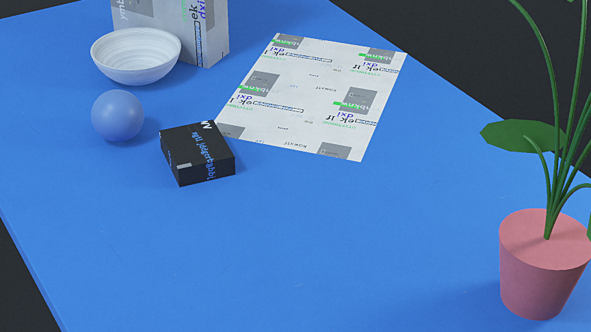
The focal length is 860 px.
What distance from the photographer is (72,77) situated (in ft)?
4.069

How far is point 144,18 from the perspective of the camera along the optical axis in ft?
4.172

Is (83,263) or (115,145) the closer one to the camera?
(83,263)

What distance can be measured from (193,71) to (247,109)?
0.439ft

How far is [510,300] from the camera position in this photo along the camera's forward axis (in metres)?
0.864

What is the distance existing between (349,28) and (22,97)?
0.515 m

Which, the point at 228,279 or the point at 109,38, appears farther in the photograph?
the point at 109,38

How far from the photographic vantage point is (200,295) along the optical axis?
888mm

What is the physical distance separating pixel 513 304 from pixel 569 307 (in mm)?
64

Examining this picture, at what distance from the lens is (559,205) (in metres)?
0.802

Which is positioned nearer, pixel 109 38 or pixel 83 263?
pixel 83 263

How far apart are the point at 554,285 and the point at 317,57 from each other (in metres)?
0.590

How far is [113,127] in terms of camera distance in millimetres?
1069

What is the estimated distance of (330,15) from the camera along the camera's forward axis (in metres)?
1.409

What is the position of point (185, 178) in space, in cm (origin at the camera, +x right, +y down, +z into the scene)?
(-13.3, 1.5, 102.8)

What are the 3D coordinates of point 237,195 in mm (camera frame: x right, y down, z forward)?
(-70, 36, 1022)

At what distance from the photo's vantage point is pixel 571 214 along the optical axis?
1.000 m
